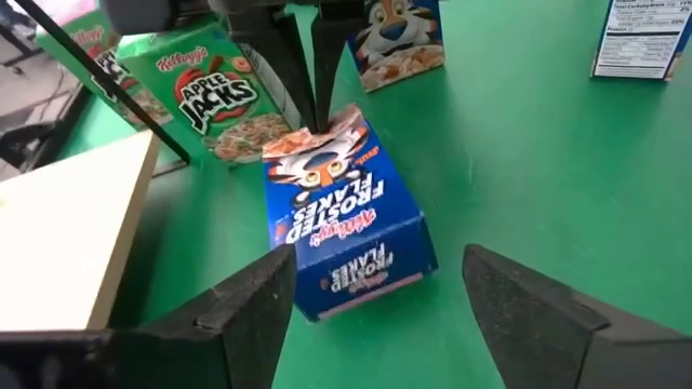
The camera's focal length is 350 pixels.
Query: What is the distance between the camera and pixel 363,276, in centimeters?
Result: About 16.5cm
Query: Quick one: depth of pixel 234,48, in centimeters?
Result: About 21.0cm
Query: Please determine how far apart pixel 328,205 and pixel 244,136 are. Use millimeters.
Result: About 123mm
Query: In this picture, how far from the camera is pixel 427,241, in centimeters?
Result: About 16.2cm
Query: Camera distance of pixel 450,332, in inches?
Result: About 6.9in
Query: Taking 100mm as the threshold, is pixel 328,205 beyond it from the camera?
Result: Yes
